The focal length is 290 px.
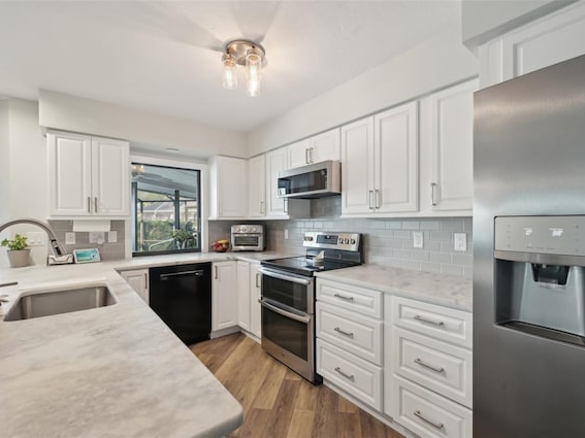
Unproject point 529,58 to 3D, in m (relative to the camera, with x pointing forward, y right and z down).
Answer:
(1.17, 0.99, -0.67)

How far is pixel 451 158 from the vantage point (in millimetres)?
1743

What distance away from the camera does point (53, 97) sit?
8.21ft

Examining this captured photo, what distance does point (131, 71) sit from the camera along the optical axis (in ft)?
7.11

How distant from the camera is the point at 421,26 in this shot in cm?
165

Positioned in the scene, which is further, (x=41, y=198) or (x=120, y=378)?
(x=41, y=198)

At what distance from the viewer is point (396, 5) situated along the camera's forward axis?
4.86ft

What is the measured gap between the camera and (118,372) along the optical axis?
72 centimetres

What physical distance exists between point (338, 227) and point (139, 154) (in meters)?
2.39

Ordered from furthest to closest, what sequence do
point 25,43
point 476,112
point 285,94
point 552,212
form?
1. point 285,94
2. point 25,43
3. point 476,112
4. point 552,212

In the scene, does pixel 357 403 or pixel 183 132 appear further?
pixel 183 132

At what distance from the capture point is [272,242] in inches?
148

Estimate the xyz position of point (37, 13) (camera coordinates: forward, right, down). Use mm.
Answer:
(1574, -1362, -1100)

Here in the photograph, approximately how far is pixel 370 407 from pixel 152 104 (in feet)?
10.3

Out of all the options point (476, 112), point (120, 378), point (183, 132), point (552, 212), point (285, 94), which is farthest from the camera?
point (183, 132)

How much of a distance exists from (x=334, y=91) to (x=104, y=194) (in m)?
2.34

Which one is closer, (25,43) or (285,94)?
(25,43)

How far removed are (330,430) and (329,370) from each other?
0.39 meters

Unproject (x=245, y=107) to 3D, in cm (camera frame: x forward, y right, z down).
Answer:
(288, -47, -111)

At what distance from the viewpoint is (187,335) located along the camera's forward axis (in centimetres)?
295

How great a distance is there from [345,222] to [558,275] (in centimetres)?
182

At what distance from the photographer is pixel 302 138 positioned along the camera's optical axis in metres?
2.80

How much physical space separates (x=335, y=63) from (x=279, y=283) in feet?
5.89
